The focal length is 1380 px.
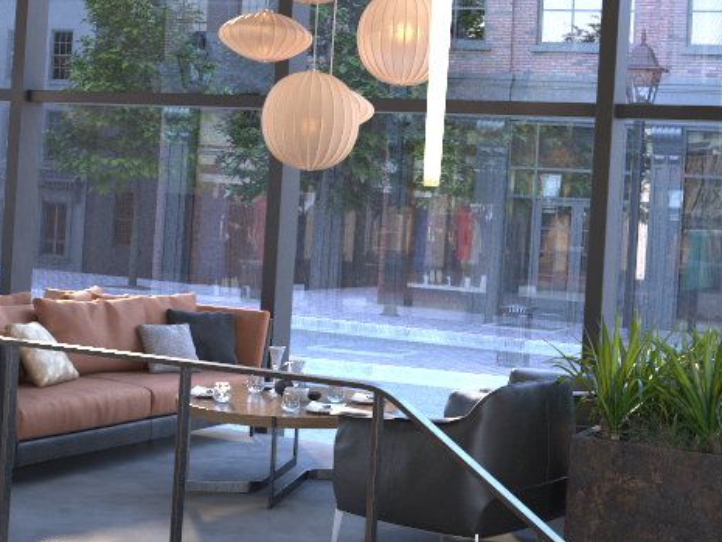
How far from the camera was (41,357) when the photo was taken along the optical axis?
7107mm

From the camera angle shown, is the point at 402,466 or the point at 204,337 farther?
the point at 204,337

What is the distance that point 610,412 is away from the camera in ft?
17.9

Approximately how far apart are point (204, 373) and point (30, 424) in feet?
5.00

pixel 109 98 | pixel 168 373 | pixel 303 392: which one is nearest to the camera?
pixel 303 392

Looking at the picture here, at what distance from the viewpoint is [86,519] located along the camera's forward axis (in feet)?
19.9

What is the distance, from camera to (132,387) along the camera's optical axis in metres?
7.33

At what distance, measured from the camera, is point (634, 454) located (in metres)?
5.37

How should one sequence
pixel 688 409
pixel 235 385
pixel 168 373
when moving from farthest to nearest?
pixel 168 373 → pixel 235 385 → pixel 688 409

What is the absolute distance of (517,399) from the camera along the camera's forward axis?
5.45m

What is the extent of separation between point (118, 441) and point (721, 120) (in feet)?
11.5

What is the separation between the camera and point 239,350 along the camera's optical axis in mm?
8277

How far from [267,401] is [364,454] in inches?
51.1

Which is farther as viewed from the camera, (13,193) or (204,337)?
(13,193)

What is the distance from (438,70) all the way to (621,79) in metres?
4.54

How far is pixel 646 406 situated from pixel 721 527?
2.42 ft

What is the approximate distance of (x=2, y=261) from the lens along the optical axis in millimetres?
9393

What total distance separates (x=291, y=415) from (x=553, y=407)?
1.35 meters

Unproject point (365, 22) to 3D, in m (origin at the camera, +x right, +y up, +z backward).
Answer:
(0.02, 1.22, -6.74)

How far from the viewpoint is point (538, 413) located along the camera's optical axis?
5.53 m

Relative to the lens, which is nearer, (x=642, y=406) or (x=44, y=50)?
(x=642, y=406)

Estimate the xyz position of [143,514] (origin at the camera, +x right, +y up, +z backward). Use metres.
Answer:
(-0.94, -1.06, -6.19)

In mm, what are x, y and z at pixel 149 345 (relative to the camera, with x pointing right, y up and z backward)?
(-1171, -411, -7852)
